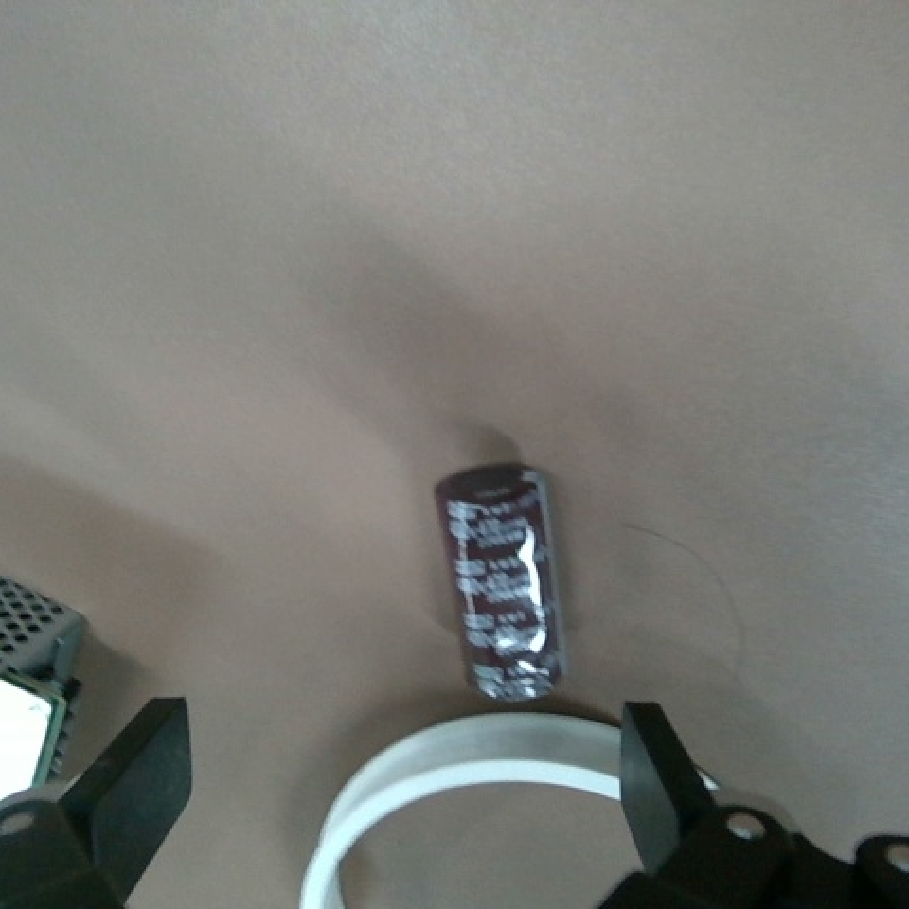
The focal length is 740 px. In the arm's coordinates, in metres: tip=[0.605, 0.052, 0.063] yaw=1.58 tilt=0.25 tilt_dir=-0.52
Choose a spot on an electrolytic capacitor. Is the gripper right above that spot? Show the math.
Electrolytic capacitor: pixel (499, 582)
Where the gripper would land: (445, 594)
Offset right in the picture ≈ 0.018 m
Offset up in the picture ≈ 0.019 m
Picture right, in the arm's axes = (cos(yaw), sin(yaw)) = (cos(1.58), sin(1.58)) = (-0.009, 1.000)
Picture up, in the arm's axes = (-sin(yaw), cos(yaw)) = (-1.000, -0.009)
Move = offset right × picture right + offset up × picture up = 0.018 × (-0.009, 1.000) + 0.019 × (-1.000, -0.009) = (-0.019, 0.018) m
Goal = tip + move = (0.605, 0.052) + (-0.019, 0.018) = (0.586, 0.070) m
Distance to move = √((-0.019)² + 0.018²) = 0.026 m
Lined up (within 0.02 m)? 0.026 ≥ 0.02, so no
